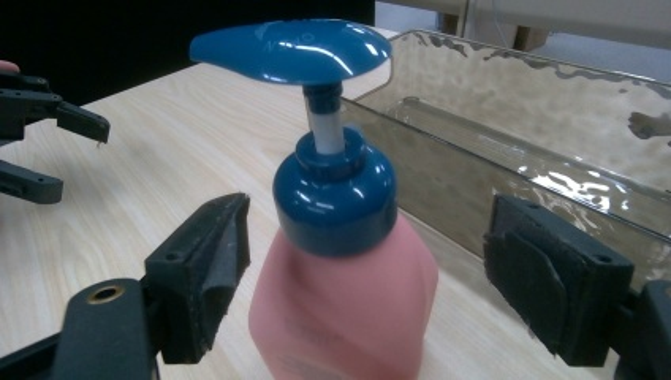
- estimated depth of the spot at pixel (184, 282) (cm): 6
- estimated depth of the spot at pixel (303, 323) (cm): 11
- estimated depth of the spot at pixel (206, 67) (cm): 53
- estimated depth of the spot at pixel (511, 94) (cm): 31
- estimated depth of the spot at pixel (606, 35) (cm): 127
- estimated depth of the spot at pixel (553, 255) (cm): 7
